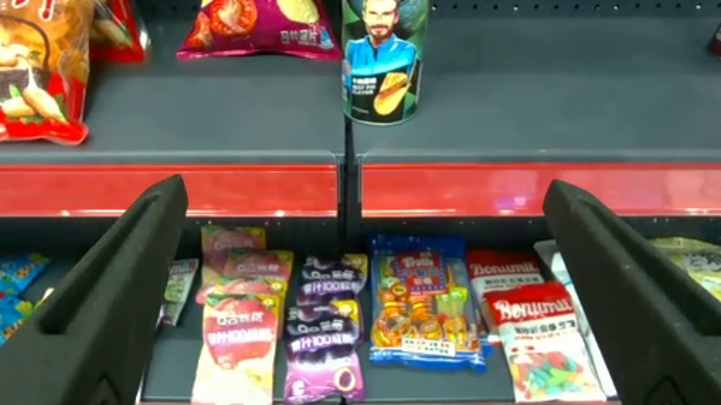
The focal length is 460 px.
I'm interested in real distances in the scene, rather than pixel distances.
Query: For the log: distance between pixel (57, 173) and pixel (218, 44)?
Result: 20.8 centimetres.
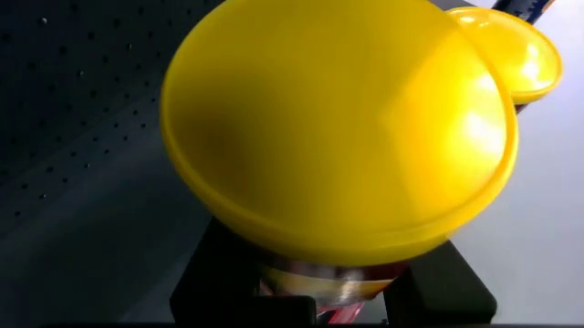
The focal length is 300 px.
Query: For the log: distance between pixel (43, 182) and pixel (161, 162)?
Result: 11.2 centimetres.
